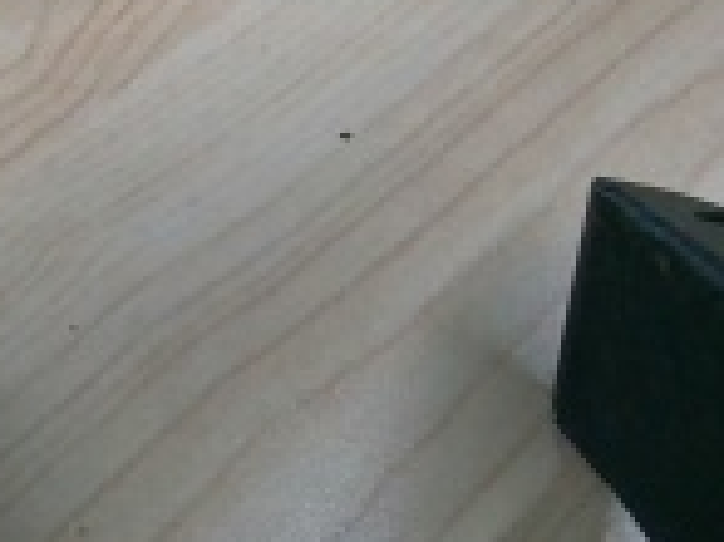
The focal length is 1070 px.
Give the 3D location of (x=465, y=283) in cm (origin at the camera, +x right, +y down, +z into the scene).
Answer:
(1.0, 0.1, 11.6)

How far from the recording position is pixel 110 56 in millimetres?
119

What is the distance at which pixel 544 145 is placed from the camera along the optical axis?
0.12 meters

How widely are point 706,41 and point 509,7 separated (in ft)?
0.07

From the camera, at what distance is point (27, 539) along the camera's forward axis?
0.310 ft

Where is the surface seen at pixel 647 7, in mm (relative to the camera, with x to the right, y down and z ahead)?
(32, -31, 137)

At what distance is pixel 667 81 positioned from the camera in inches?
5.21

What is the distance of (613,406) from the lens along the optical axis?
9.0 cm

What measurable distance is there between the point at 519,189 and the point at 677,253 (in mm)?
42

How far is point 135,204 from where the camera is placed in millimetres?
112

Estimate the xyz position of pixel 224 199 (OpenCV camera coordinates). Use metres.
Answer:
(-0.015, -0.008, 0.114)

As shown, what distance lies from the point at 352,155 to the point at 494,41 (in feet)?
0.08

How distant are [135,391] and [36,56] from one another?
4.2cm

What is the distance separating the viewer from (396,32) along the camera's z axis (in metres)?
0.13

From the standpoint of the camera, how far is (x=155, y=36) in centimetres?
12.2

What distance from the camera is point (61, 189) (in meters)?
0.11

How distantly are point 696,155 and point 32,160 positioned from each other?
0.07m
